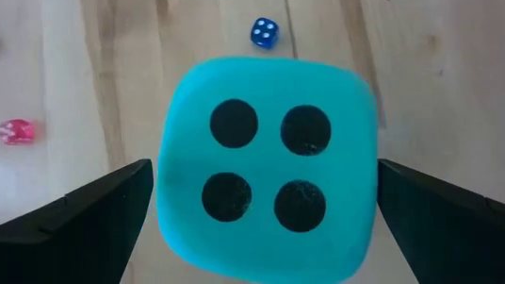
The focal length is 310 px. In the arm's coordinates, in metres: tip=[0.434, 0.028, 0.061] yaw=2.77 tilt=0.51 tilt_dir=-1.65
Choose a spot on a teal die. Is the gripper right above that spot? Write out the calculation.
Teal die: pixel (264, 169)
Spot straight below the gripper: (264, 170)
Error right in the image ≈ 0.001 m
Error up in the image ≈ 0.000 m
Image right, in the arm's axes = (cos(yaw), sin(yaw)) = (cos(2.77), sin(2.77)) = (-0.932, 0.363)
Image up, in the arm's axes = (-sin(yaw), cos(yaw)) = (-0.363, -0.932)
Move = error right × image right + error up × image up = 0.001 × (-0.932, 0.363) + 0.000 × (-0.363, -0.932) = (-0.001, 0.000) m
Goal = tip + move = (0.434, 0.028) + (-0.001, 0.000) = (0.433, 0.028) m
Length of the move = √((-0.001)² + 0.000²) = 0.001 m
Lined up (within 0.02 m)? 0.001 < 0.02, so yes
